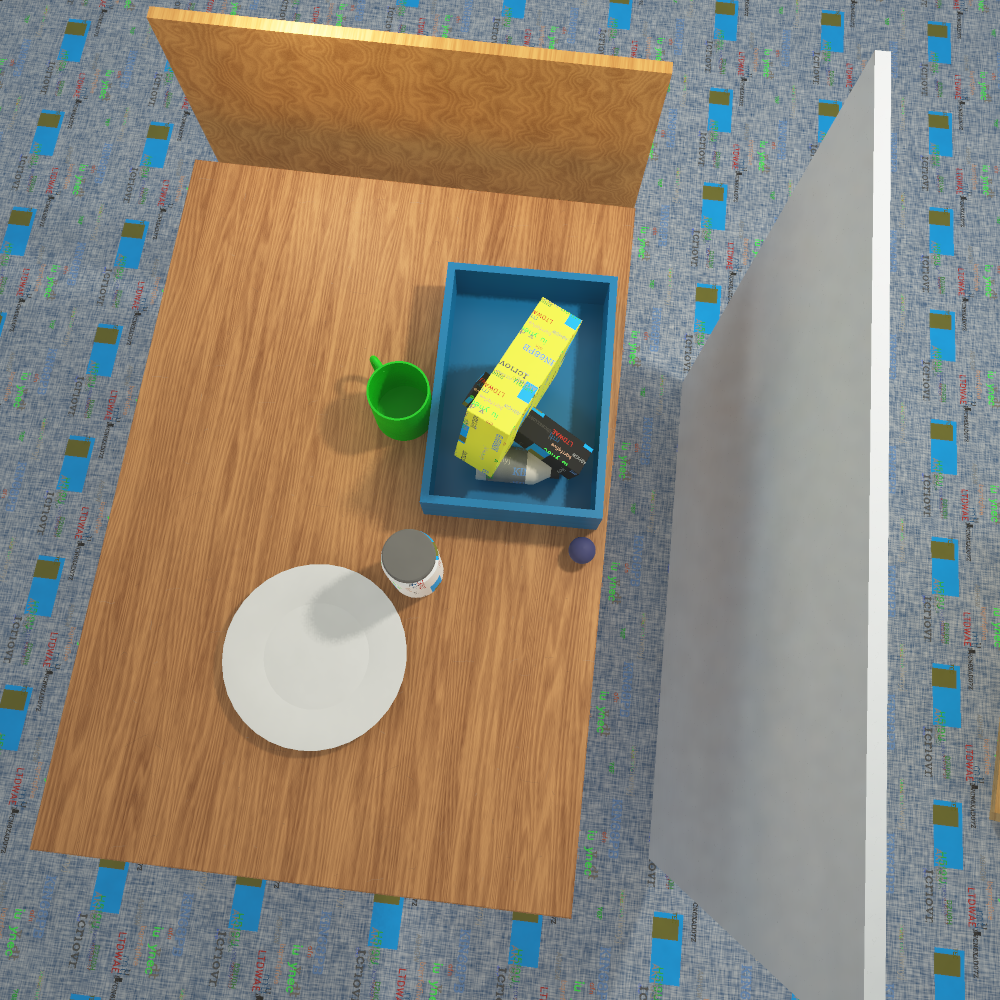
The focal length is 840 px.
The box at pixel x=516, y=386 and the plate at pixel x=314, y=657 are 0.49 m apart.
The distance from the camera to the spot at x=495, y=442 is 1.10 m.
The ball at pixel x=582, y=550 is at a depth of 1.21 m.
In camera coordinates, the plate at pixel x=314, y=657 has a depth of 1.20 m.
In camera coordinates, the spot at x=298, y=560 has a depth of 1.24 m.
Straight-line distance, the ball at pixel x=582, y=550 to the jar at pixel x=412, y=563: 0.26 m.
